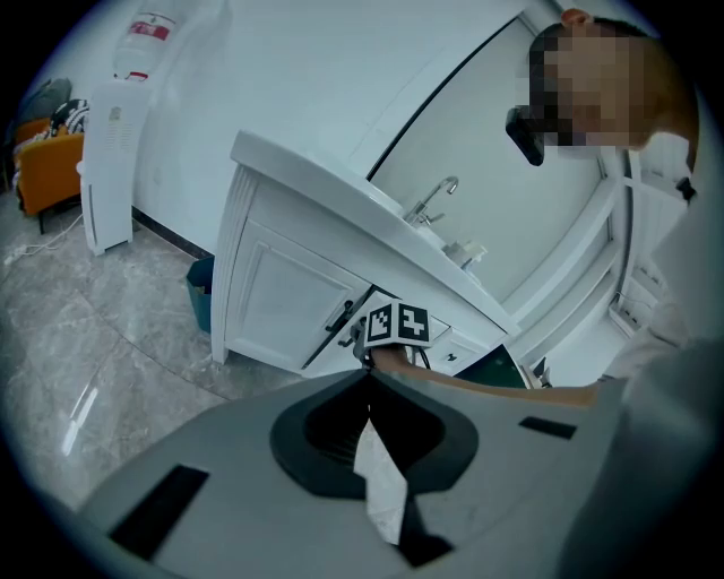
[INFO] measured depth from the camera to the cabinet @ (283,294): 376 mm
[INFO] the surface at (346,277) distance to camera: 359 mm
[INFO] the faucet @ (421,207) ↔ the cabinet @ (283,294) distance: 622 mm
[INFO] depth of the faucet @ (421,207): 661 mm
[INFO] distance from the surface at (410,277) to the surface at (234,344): 587 mm
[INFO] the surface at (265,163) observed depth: 188 mm
